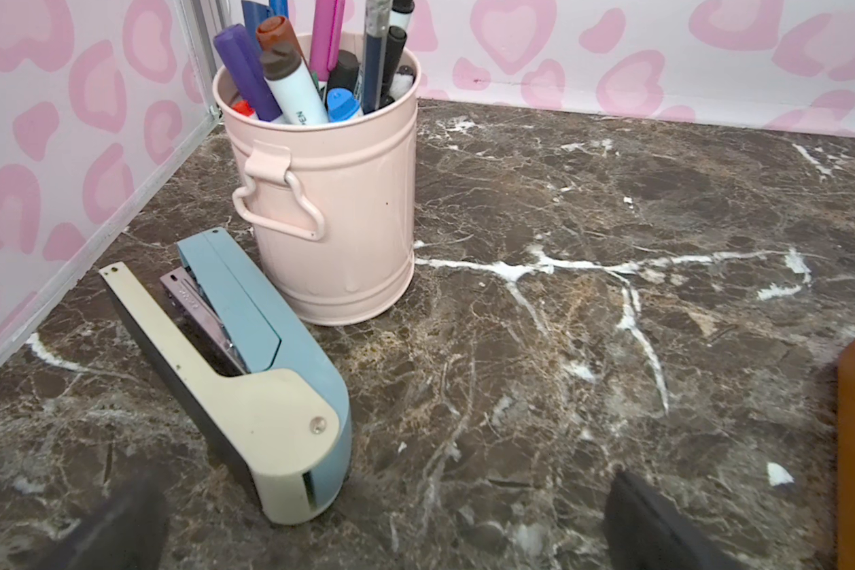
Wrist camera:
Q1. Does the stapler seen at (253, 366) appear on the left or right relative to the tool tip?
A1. Left.

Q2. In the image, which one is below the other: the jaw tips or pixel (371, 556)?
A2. Pixel (371, 556).

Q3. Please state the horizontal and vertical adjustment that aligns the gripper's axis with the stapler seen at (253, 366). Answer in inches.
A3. 2 inches left, 2 inches down.

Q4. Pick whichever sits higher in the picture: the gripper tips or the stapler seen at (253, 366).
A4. The stapler seen at (253, 366).

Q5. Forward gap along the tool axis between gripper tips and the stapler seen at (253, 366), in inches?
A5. About 3 inches.

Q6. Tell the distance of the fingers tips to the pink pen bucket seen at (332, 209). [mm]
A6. About 124 millimeters.

